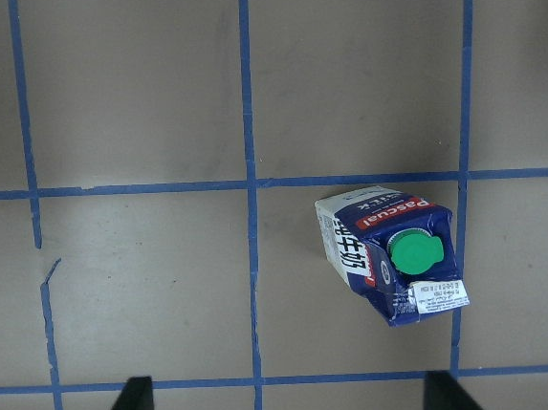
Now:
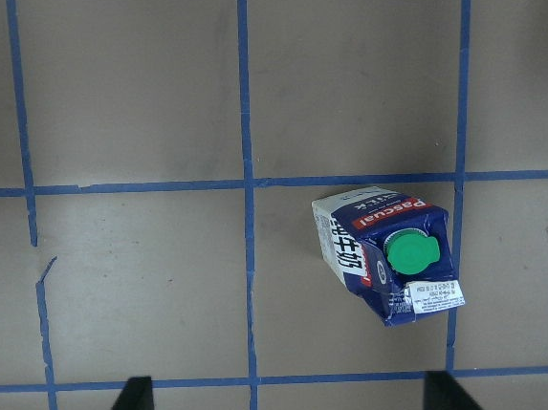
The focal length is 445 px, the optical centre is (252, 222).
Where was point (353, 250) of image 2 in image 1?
[356, 250]
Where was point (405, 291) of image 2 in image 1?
[408, 291]
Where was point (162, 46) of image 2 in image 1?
[164, 47]
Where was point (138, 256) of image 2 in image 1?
[141, 257]
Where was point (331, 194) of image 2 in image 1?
[334, 194]
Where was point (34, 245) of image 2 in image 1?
[38, 247]
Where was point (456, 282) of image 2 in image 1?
[460, 282]
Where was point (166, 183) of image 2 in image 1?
[169, 185]
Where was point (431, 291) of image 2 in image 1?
[435, 291]
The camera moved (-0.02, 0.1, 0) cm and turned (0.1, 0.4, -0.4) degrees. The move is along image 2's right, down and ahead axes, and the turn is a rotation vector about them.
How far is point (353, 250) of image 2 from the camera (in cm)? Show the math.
Match in image 1: (356, 250)
Lens distortion: small
Corrected for the turn = (356, 250) rotated by (-0.1, -0.4, 0.4) degrees = (353, 251)
Shift in y = 251 − 250 = 1 px, too small to triangulate
Depth ≈ 36.3 cm
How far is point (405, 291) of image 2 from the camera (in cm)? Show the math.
Match in image 1: (408, 291)
Lens distortion: small
Corrected for the turn = (408, 291) rotated by (-0.1, -0.4, 0.4) degrees = (404, 293)
Shift in y = 293 − 291 = 2 px, too small to triangulate
Depth ≈ 32.4 cm
